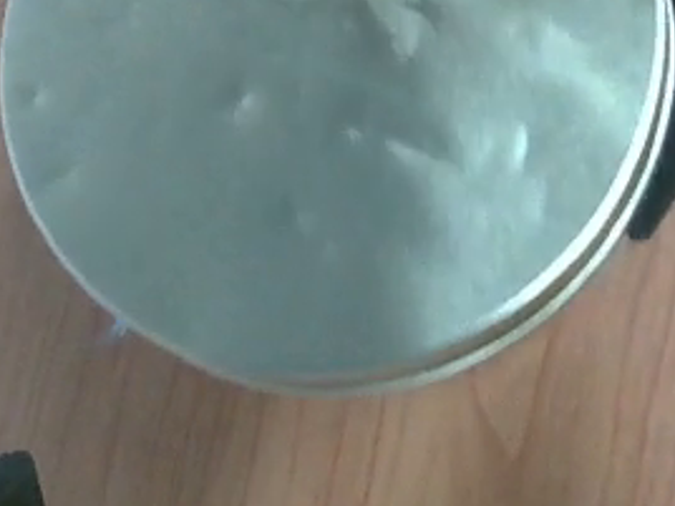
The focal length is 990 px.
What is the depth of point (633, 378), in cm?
17.1
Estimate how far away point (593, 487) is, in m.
0.169
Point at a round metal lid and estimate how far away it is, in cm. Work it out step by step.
Pixel: (333, 44)
Edge pixels: (0, 81), (663, 36)
Size in the image = sqrt((663 - 0)^2 + (81 - 36)^2) = 665 px
True size ≈ 8.2 cm
Distance = focal length * true size / size in the image = 990 * 8.2 / 665 = 12.2 cm
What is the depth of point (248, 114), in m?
0.118
